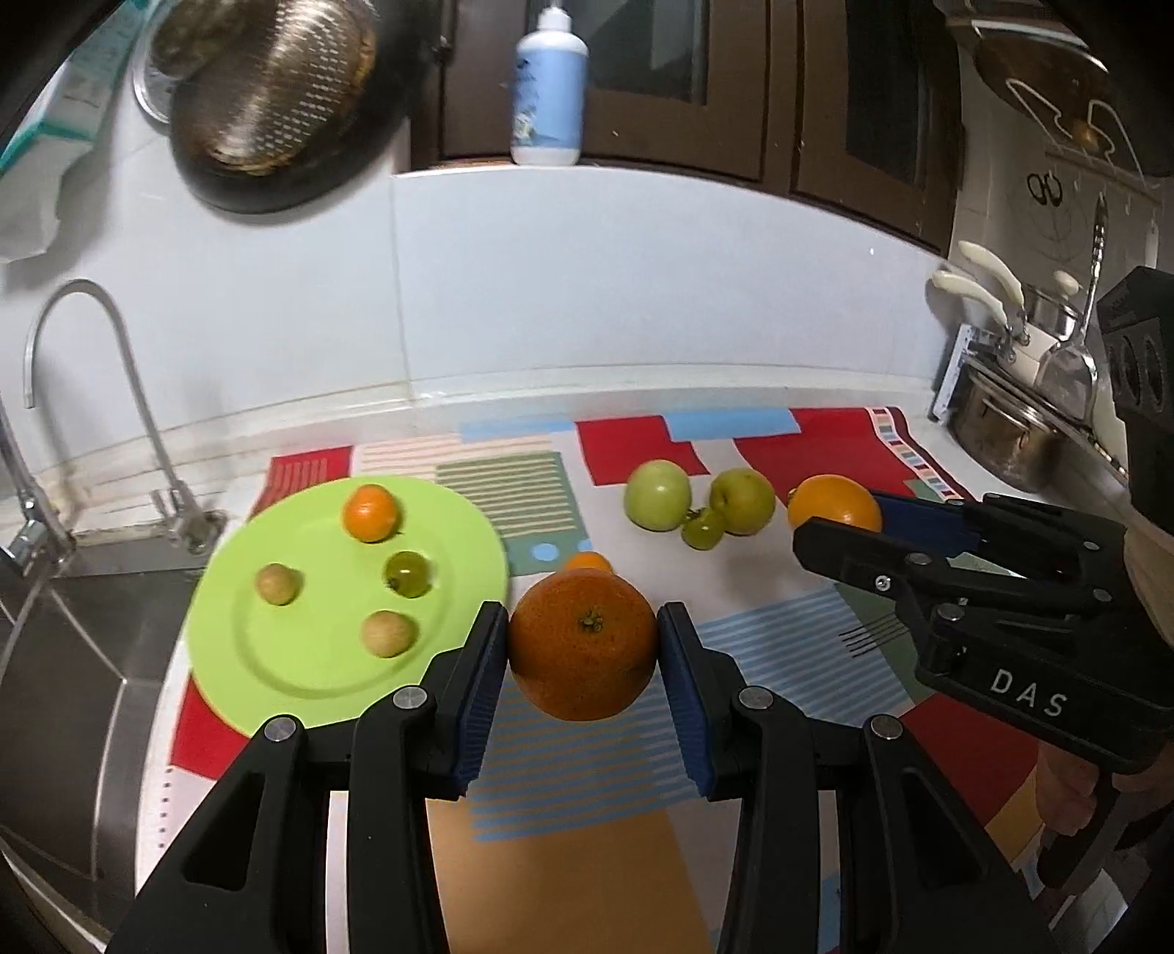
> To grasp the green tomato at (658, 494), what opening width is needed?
1.8 inches
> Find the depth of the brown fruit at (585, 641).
4.0 inches
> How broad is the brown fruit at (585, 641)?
1.5 inches
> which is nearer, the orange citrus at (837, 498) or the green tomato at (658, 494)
The orange citrus
